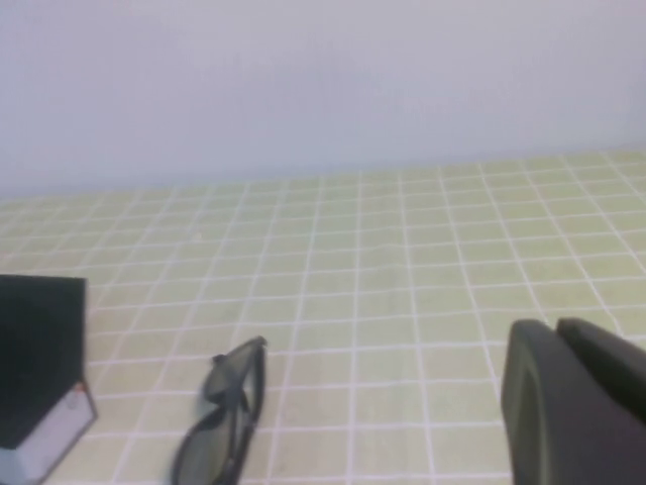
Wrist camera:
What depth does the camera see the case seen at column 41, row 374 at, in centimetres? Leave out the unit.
40
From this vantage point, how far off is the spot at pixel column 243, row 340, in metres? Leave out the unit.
0.49
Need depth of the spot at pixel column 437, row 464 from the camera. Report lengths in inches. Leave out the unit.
14
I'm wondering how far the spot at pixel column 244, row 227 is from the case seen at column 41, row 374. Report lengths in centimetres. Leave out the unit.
30
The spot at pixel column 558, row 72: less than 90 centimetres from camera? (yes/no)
yes
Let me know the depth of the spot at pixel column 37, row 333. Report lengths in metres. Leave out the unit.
0.40
